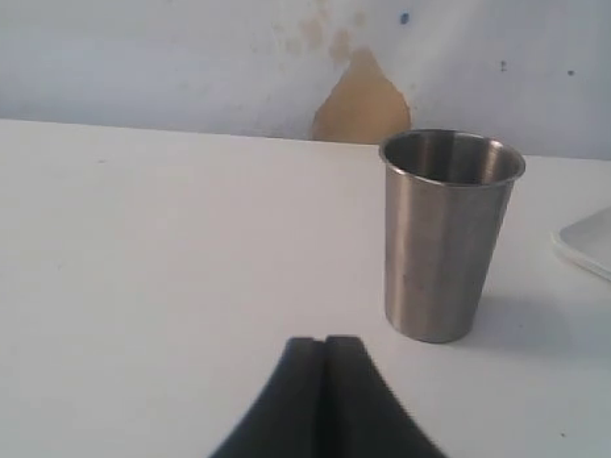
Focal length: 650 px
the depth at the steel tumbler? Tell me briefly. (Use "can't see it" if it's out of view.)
Roughly 369 mm.

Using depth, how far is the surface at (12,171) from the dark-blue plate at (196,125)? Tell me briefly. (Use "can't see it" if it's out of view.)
can't see it

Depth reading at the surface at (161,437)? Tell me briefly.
Close to 343 mm.

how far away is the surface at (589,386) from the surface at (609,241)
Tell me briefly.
190 mm or so.

